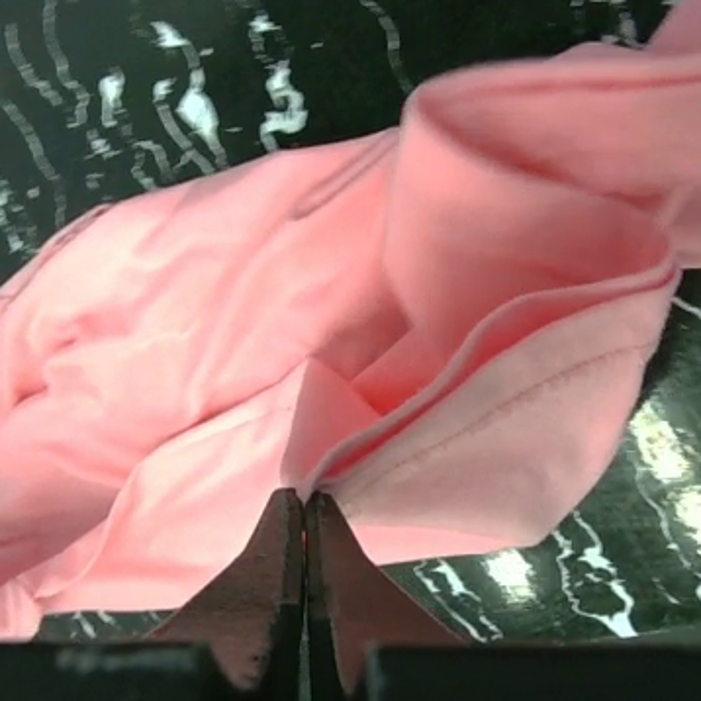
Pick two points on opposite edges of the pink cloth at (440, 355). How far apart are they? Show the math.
Real size ≈ 14.3 cm
Opposite edges: (346, 143), (524, 544)
Size in pixels = √((524 − 346)² + (544 − 143)²) = 439 px
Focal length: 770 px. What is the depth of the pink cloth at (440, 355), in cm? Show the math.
Distance from the camera = focal length × real size / size in pixels = 770 × 14.3 / 439 = 25.1 cm
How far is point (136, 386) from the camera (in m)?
0.373
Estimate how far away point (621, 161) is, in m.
0.197
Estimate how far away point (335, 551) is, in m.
0.108
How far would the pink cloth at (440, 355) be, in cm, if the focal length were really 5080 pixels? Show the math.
Distance from the camera = focal length × real size / size in pixels = 5080 × 14.3 / 439 = 165.5 cm
